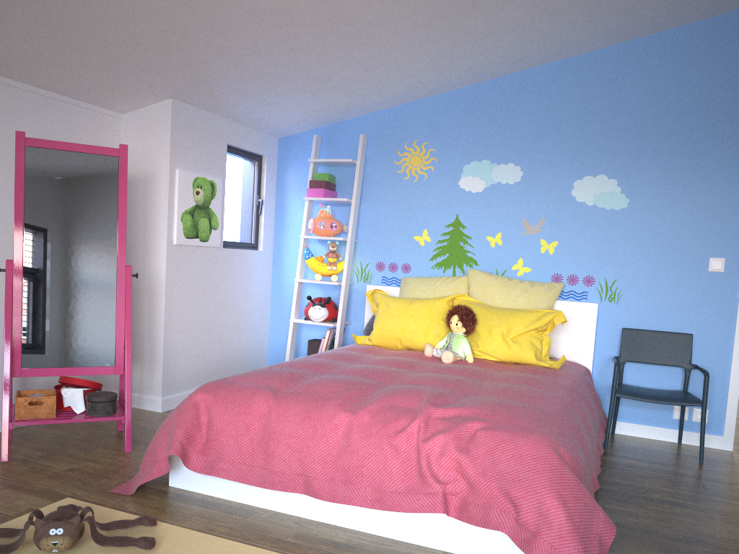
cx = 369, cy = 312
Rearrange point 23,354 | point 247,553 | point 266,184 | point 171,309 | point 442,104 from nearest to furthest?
point 247,553 < point 23,354 < point 171,309 < point 442,104 < point 266,184

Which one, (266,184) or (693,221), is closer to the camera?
(693,221)

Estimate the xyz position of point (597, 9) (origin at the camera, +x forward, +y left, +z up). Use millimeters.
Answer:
(3348, -1197, 1585)

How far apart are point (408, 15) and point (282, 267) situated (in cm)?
225

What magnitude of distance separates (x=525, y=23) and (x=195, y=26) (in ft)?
5.58

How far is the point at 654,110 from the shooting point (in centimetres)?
383

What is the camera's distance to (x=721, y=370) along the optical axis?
149 inches

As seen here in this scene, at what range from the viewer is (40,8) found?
2.54 metres

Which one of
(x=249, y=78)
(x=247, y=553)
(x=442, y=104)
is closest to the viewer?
(x=247, y=553)

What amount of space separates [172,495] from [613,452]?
239cm

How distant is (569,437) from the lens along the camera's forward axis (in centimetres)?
243

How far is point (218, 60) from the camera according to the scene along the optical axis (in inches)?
129

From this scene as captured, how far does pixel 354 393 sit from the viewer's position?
2593 mm

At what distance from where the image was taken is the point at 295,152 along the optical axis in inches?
187

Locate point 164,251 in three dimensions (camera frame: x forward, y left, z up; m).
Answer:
(3.76, 1.21, 0.36)

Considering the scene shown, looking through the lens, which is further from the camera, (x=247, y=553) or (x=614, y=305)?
(x=614, y=305)

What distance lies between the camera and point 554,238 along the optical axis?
409 cm

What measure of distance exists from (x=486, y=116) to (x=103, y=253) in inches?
100

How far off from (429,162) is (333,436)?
2.54 m

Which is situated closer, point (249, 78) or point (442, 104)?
point (249, 78)

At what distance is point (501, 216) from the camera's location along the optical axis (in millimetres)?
4208

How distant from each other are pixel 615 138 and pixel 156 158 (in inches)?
109

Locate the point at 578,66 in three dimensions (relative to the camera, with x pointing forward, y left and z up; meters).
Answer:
(3.98, -1.30, 1.53)
